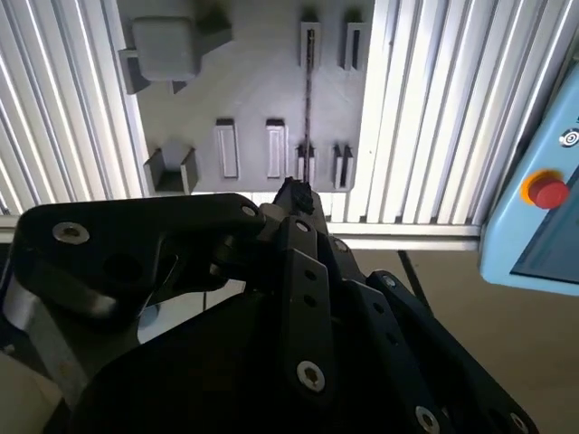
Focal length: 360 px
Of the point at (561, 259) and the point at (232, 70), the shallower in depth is the point at (232, 70).
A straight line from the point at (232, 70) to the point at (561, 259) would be 395 millimetres long.
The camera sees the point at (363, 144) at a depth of 353 millimetres.
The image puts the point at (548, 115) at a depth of 311 millimetres.
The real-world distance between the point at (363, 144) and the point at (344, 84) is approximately 64 millimetres.
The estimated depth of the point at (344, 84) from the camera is 315 millimetres.
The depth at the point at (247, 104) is 325 millimetres.
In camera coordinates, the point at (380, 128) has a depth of 345 millimetres.
